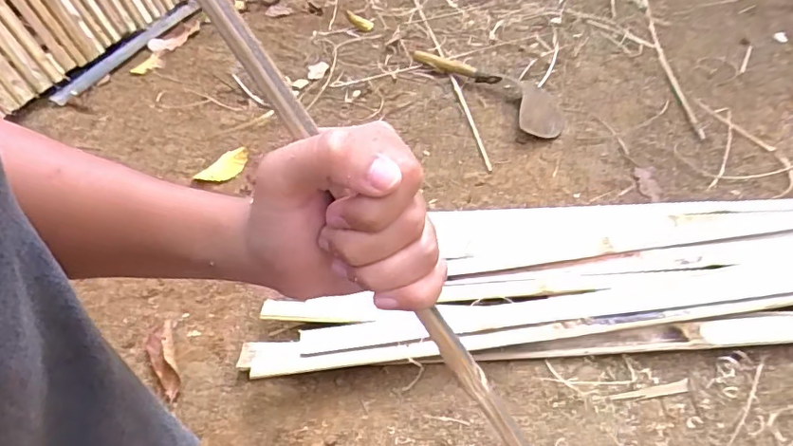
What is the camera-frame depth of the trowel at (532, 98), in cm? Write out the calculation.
Edge pixels: (423, 51), (556, 138)
Real size across the view ≈ 31.3 cm
Apparent size = √((556 − 423)² + (138 − 51)²) = 159 px
Focal length ≈ 540 px
Distance = focal length × real size ÷ apparent size = 540 × 31.3 ÷ 159 = 106.3 cm
